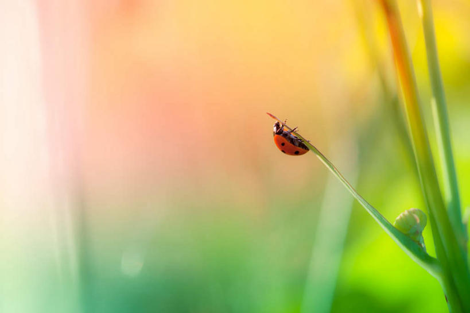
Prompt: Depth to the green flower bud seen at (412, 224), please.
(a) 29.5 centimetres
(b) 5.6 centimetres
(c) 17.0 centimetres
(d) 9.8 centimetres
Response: d

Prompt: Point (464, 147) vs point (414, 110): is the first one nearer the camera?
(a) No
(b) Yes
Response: a

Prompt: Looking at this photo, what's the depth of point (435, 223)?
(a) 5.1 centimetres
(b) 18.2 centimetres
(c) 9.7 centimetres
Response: c

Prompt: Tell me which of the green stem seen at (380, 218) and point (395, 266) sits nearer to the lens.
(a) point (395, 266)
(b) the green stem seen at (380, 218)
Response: b

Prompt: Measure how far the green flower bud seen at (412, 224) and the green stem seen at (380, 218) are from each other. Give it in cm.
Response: 0.6 centimetres

